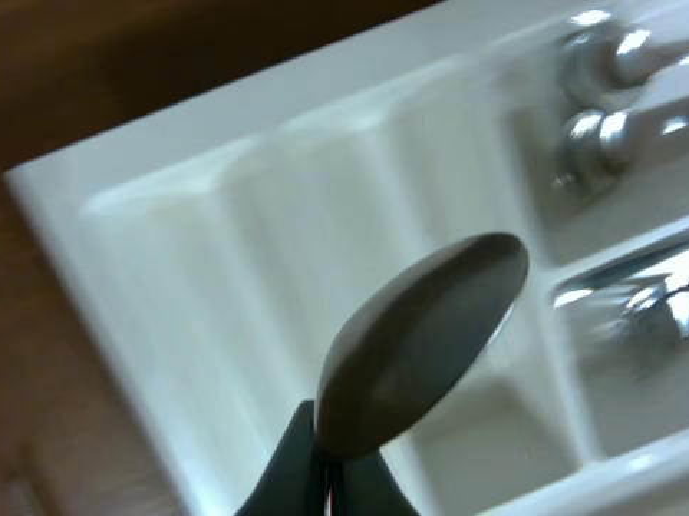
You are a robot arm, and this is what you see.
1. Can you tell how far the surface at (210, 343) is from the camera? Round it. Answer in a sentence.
Looking through the camera, the surface at (210, 343) is about 9 inches away.
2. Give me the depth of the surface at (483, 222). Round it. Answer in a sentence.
From the lens, the surface at (483, 222) is about 9 inches away.
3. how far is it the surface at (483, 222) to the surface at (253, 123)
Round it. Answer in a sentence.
The surface at (253, 123) lies at a distance from the surface at (483, 222) of about 5 inches.
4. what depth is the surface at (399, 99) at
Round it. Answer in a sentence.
Relative to the camera, the surface at (399, 99) sits at a depth of 8 inches.
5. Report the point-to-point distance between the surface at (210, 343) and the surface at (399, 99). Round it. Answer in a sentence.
The Euclidean distance from the surface at (210, 343) to the surface at (399, 99) measures 6 inches.
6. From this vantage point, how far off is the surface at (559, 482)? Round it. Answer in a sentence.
The z-distance from the camera to the surface at (559, 482) is 9 inches.
